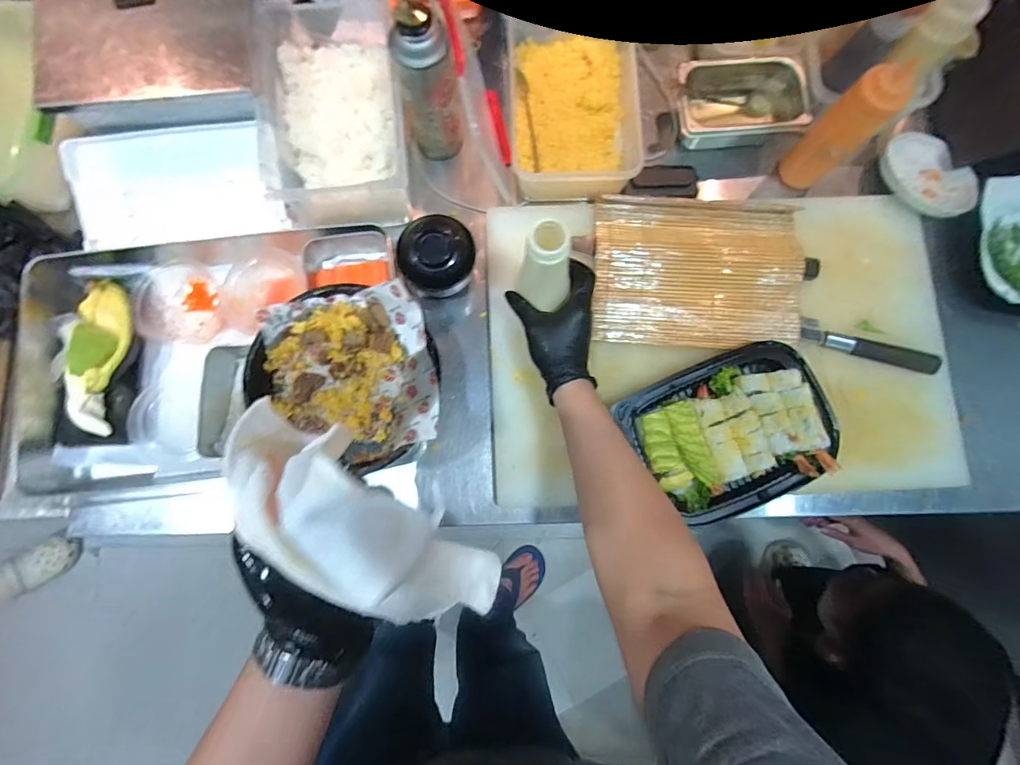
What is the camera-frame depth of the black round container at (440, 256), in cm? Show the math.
Edges: (435, 214), (436, 299)
Real span parallel to the image plane ≈ 10.9 cm
Span in the image = √((436 - 435)² + (299 - 214)²) = 85 px
Focal length ≈ 450 px
Depth = focal length · real span / span in the image = 450 · 10.9 / 85 = 57.7 cm
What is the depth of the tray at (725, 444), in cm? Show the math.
Edges: (647, 467), (821, 386)
Real span parallel to the image plane ≈ 23.7 cm
Span in the image = √((821 - 647)² + (467 - 386)²) = 192 px
Depth = focal length · real span / span in the image = 450 · 23.7 / 192 = 55.5 cm
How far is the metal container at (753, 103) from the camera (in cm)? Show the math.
Edges: (677, 107), (811, 107)
Real span parallel to the image plane ≈ 18.7 cm
Span in the image = 811 - 677 = 134 px
Depth = focal length · real span / span in the image = 450 · 18.7 / 134 = 62.8 cm
